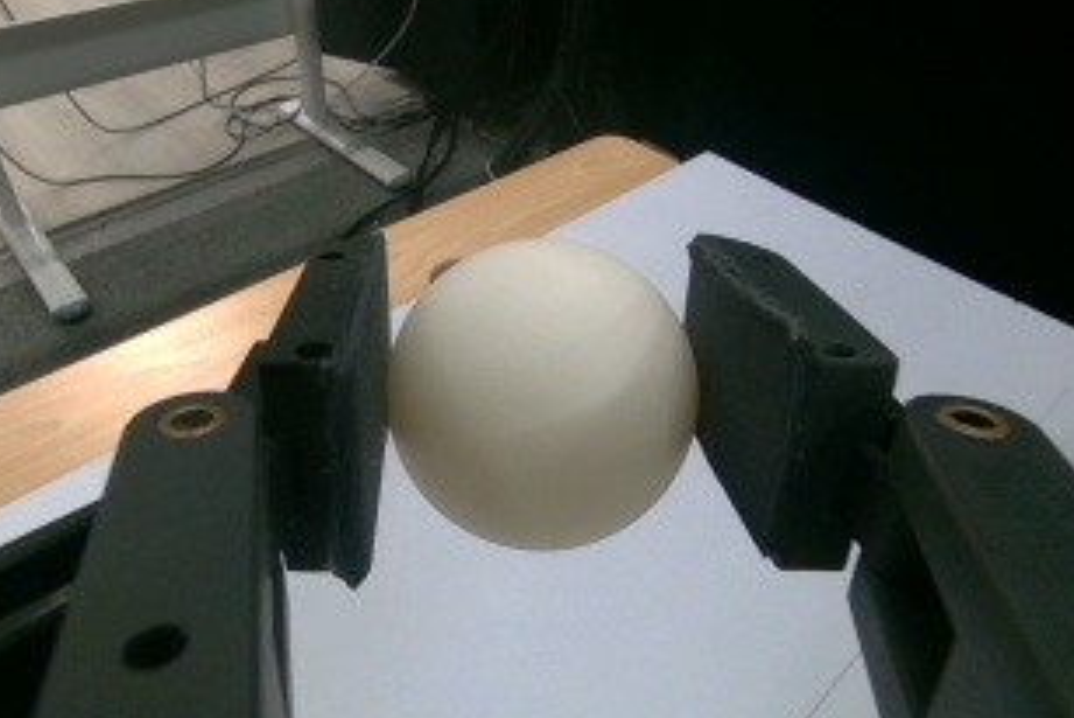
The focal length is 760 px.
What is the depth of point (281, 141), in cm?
206.0
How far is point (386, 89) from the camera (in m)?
2.308
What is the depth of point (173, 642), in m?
0.054
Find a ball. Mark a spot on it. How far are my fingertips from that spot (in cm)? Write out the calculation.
Where the fingertips would meet: at (522, 331), depth ≈ 10.8 cm
Ball: at (543, 397), depth ≈ 9.9 cm
Forward = object depth - fingertip depth = 9.9 - 10.8 = -0.9 cm
Right of the fingertips ≈ 0.2 cm
Down from the fingertips ≈ 0.9 cm
Total distance = √(forward² + right² + down²) = √((-0.9)² + 0.2² + 0.9²) = 1.3 cm
